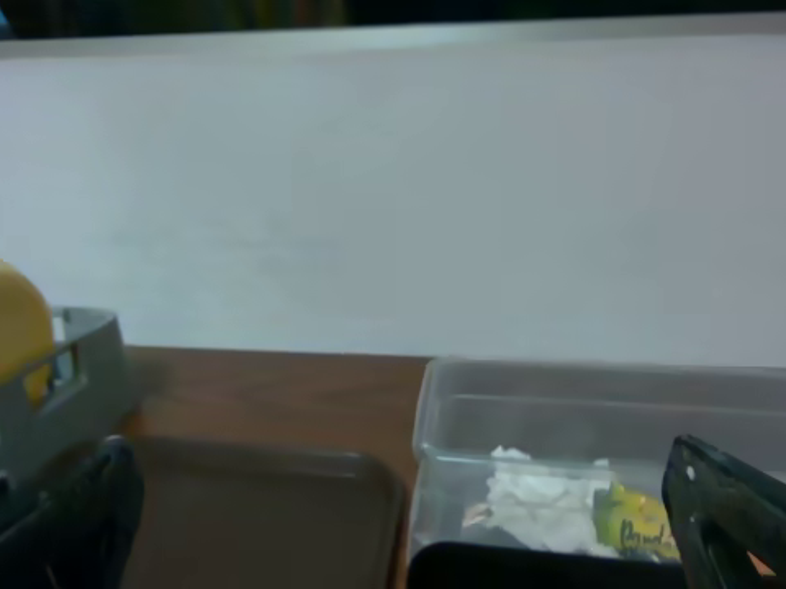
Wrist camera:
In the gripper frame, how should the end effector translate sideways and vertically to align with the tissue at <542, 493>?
right 10.5 centimeters / down 21.2 centimeters
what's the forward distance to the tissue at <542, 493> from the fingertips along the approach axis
20.9 centimeters
